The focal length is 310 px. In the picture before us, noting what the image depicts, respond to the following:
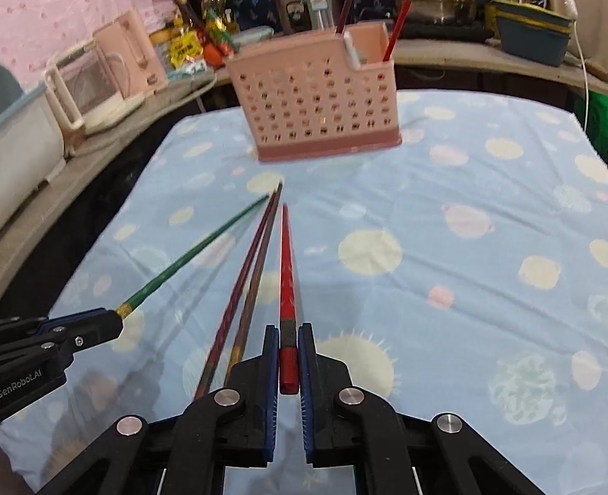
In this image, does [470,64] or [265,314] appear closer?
[265,314]

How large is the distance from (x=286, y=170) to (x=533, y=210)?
0.28 meters

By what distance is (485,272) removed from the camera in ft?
0.71

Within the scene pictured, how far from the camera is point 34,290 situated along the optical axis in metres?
0.56

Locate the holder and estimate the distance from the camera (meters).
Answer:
[318, 104], 0.334 meters

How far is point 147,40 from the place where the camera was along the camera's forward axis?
557 mm

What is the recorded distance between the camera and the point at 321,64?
29.7cm

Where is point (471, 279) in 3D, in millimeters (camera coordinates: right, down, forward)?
(129, 24, 217)

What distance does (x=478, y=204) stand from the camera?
0.875 ft

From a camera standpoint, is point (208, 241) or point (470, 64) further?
point (470, 64)

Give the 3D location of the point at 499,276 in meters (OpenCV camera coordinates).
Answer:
(0.153, 0.021, 0.212)

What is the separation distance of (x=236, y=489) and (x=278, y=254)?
0.19 meters

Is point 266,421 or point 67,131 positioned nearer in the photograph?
point 266,421

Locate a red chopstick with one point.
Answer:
(286, 252)

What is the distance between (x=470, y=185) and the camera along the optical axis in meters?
0.29

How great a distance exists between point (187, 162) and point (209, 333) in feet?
1.07

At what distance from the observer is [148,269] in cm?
30.5

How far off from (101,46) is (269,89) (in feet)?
1.95

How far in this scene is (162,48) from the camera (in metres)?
0.81

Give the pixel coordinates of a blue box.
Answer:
[532, 35]
